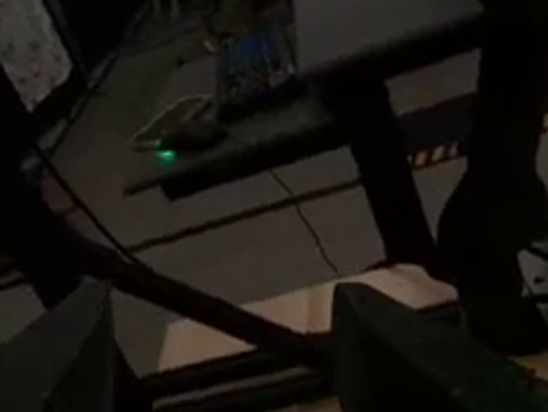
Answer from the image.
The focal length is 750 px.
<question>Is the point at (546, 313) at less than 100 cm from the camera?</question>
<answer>Yes</answer>
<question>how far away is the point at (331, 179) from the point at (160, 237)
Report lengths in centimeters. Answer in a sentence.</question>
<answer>Taking depth into account, the point at (160, 237) and the point at (331, 179) are 73.9 cm apart.</answer>
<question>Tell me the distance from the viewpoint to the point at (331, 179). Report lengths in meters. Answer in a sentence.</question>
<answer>From where the picture was taken, the point at (331, 179) is about 3.014 m away.</answer>
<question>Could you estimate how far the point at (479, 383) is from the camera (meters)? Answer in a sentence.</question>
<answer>The camera is separated from the point at (479, 383) by 0.077 m.</answer>
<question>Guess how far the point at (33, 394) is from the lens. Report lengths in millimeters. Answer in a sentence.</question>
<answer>The point at (33, 394) lies at roughly 68 mm from the camera.</answer>
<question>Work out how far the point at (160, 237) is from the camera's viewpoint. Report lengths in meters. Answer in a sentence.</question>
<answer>The distance from the camera to the point at (160, 237) is 3.110 m.</answer>
